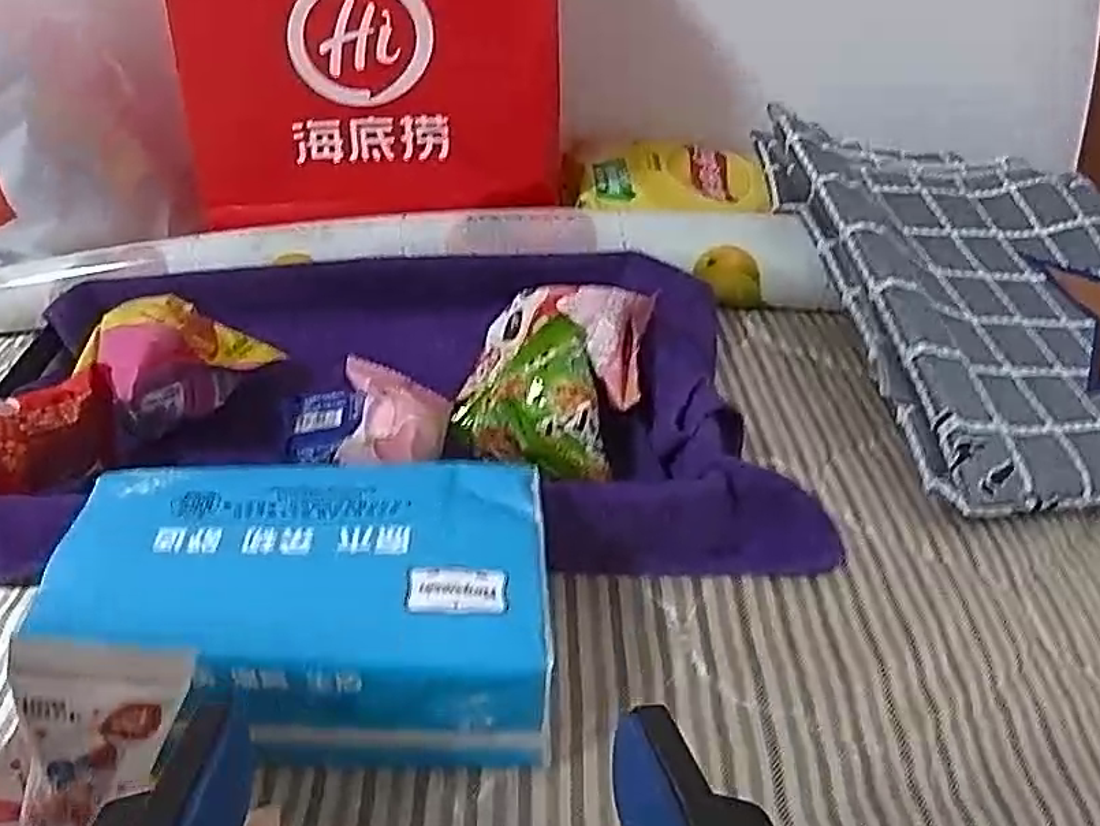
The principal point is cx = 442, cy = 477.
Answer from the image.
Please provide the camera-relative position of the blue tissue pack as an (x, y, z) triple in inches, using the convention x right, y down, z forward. (-0.6, 1.1, 8.9)
